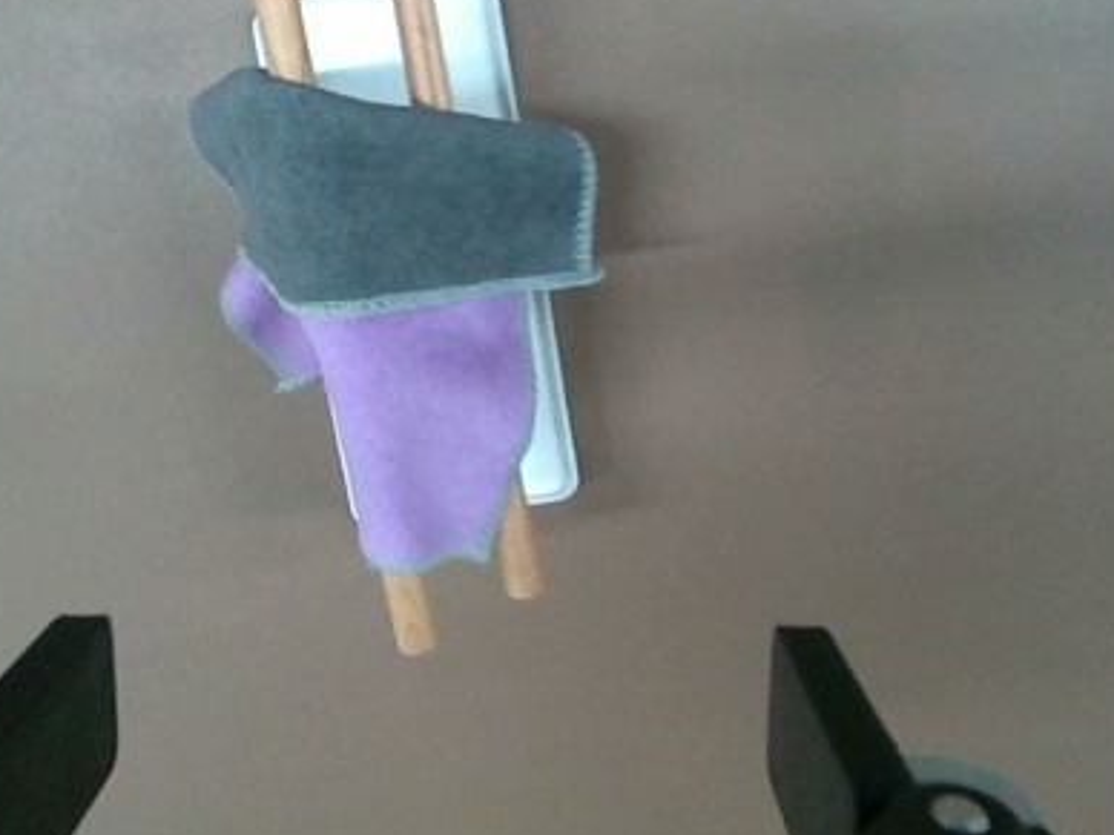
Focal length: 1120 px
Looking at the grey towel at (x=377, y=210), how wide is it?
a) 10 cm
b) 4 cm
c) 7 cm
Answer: c)
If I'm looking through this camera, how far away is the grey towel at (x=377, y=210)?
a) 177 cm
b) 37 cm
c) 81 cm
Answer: b)
